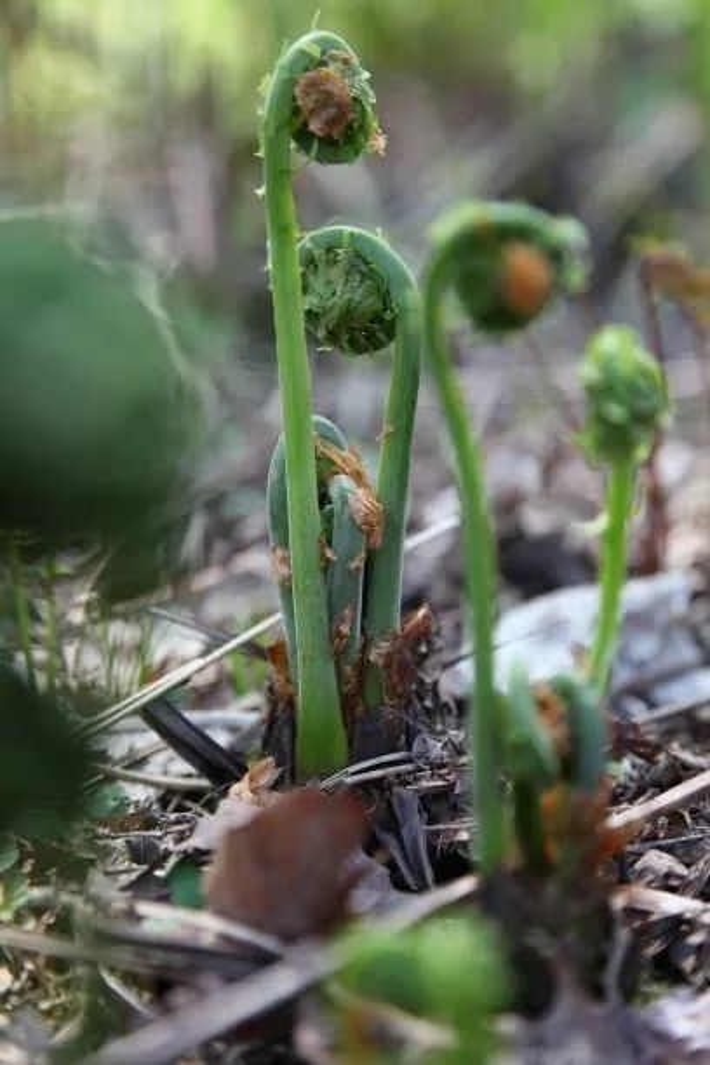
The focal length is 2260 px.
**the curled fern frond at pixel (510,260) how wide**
roughly 30 mm

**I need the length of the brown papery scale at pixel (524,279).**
roughly 15 mm

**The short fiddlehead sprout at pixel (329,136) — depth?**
roughly 519 mm

